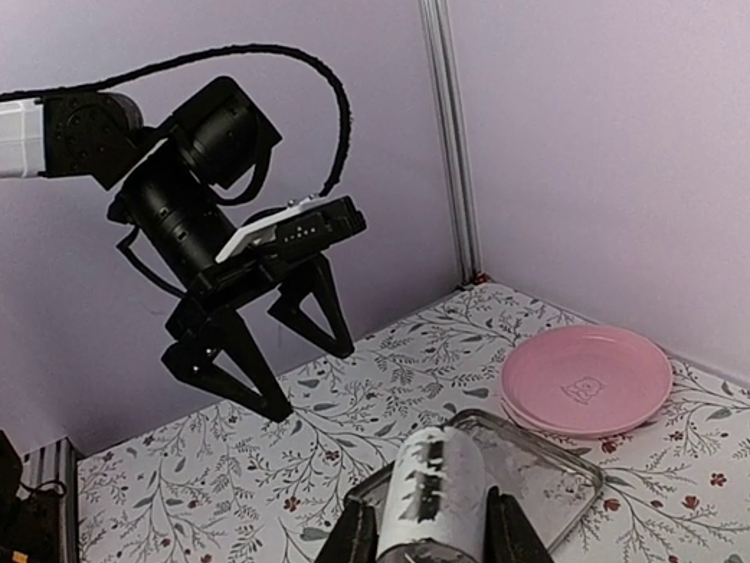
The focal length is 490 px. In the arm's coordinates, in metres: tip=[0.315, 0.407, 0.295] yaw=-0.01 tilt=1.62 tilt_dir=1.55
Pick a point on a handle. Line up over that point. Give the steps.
Handle: at (431, 500)
Going straight down, the gripper lands at: (431, 517)
Offset right in the picture ≈ 0.002 m
Offset up in the picture ≈ -0.012 m, after correcting for the viewing angle (in raw pixels, the point is above the landing spot)
Picture right, in the arm's axes = (cos(yaw), sin(yaw)) = (cos(-0.01), sin(-0.01)) = (1.000, -0.010)
Picture up, in the arm's axes = (-sin(yaw), cos(yaw)) = (0.010, 1.000)
Move = offset right * picture right + offset up * picture up = 0.002 * (1.000, -0.010) + (-0.012) * (0.010, 1.000) = (0.002, -0.012) m
New position = tip + move = (0.315, 0.407) + (0.002, -0.012) = (0.317, 0.395) m
Length of the move = sqrt(0.002^2 + (-0.012)^2) = 0.012 m
Lined up before the move (within 0.02 m)? 0.012 < 0.02, so yes
